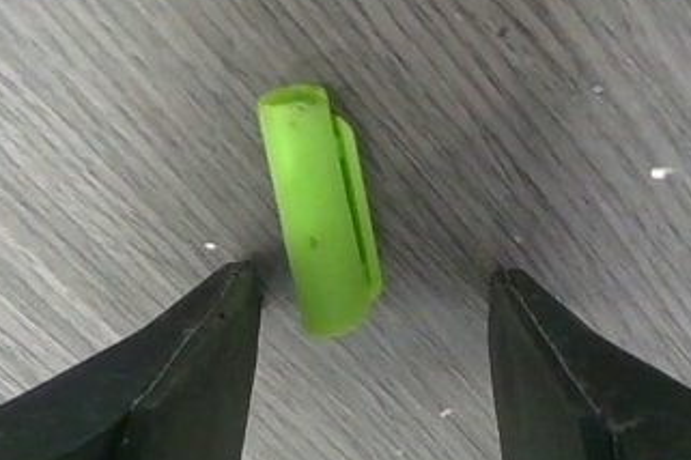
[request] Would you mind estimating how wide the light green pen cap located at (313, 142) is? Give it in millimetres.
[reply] That'd be about 15 millimetres.
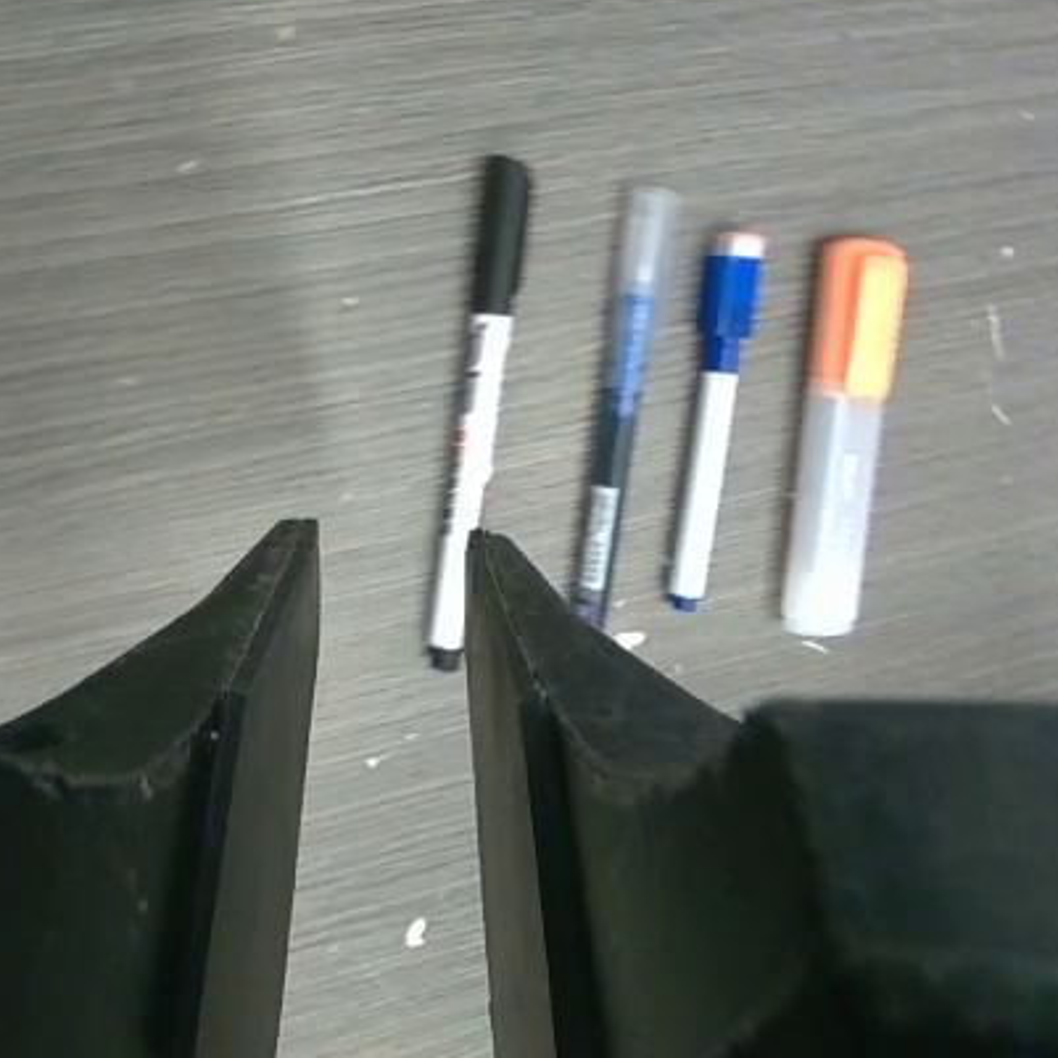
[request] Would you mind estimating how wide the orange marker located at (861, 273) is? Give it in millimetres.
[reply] That'd be about 21 millimetres.
